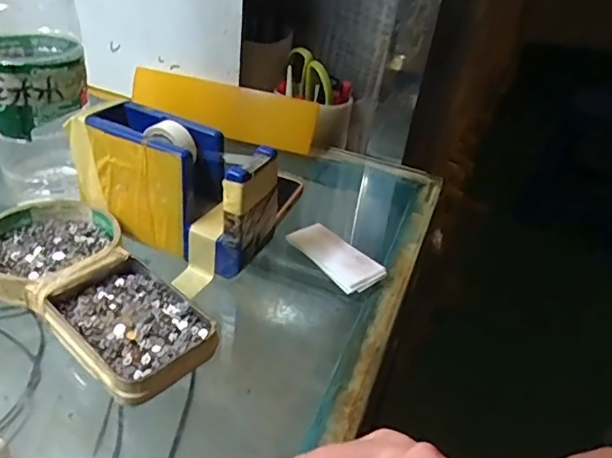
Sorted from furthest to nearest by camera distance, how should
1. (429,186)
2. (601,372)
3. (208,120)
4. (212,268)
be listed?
(601,372) → (208,120) → (429,186) → (212,268)

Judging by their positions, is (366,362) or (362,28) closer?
(366,362)

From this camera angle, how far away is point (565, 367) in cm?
194.4

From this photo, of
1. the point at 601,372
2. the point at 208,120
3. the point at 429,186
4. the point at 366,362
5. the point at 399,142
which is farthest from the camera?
the point at 601,372

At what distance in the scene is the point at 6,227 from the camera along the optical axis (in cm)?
34.7

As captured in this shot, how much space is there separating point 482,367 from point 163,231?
1.786 meters

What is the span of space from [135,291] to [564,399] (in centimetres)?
201.8

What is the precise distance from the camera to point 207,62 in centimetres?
51.8

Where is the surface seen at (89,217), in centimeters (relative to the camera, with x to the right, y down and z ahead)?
(-14.9, -0.8, 36.4)

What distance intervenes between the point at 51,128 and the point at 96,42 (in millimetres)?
253

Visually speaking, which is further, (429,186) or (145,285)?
(429,186)

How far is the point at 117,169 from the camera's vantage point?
13.34 inches

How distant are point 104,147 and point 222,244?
3.86 inches

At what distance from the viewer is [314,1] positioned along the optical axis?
55.2cm

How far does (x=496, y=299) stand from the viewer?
1991 millimetres

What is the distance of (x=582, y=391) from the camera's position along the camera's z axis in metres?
1.909

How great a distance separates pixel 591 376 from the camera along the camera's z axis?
6.255 ft

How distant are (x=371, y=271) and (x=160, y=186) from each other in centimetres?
14.9

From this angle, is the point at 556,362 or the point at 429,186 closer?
the point at 429,186

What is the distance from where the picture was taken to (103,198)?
356 mm

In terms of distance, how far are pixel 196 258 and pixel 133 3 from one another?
1.026ft

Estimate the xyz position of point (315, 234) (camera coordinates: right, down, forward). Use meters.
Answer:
(0.007, 0.004, 0.387)

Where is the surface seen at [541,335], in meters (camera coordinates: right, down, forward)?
(0.870, 0.395, 1.946)
